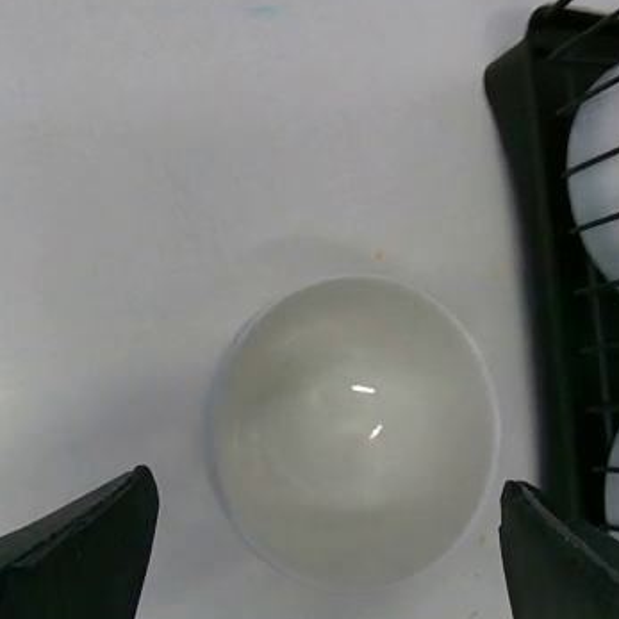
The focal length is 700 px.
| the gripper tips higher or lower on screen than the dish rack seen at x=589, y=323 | lower |
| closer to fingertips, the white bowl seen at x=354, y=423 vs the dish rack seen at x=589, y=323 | the white bowl |
